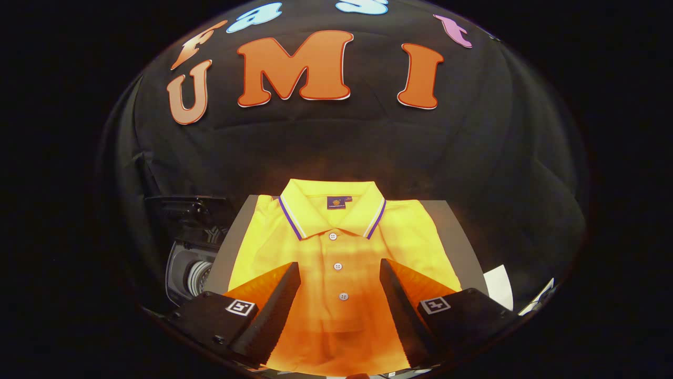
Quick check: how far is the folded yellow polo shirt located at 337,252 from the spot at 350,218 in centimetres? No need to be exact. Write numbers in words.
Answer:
Seven centimetres.
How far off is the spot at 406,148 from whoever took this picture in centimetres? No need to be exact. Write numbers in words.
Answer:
Sixty-two centimetres.
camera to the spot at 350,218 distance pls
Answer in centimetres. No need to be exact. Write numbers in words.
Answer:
Twenty-five centimetres.
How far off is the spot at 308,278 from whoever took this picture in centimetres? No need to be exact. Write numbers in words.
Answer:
Sixteen centimetres.
